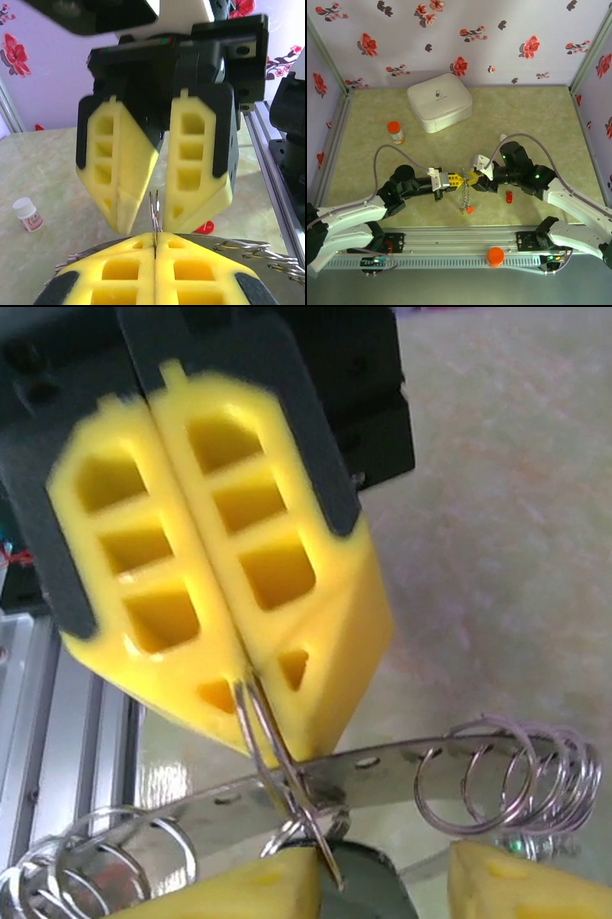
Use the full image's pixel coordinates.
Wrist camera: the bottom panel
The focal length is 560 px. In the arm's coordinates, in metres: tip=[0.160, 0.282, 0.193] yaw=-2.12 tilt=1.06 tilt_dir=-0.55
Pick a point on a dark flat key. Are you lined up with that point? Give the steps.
Dark flat key: at (372, 903)
Where the gripper would land if lowered straight down: (384, 895)
Gap right in the image ≈ -0.002 m
Gap up in the image ≈ 0.000 m
Image right, in the arm's axes = (cos(yaw), sin(yaw)) = (cos(-2.12), sin(-2.12)) = (-0.522, -0.853)
Image up, in the arm's axes = (-sin(yaw), cos(yaw)) = (0.853, -0.522)
Move = gap right · image right + gap up · image up = -0.002 · (-0.522, -0.853) + 0.000 · (0.853, -0.522) = (0.001, 0.002) m
New position = tip + move = (0.160, 0.282) + (0.001, 0.002) = (0.161, 0.284) m
Distance to move = √(0.001² + 0.002²) = 0.002 m
Lined up (within 0.02 m)? 0.002 < 0.02, so yes
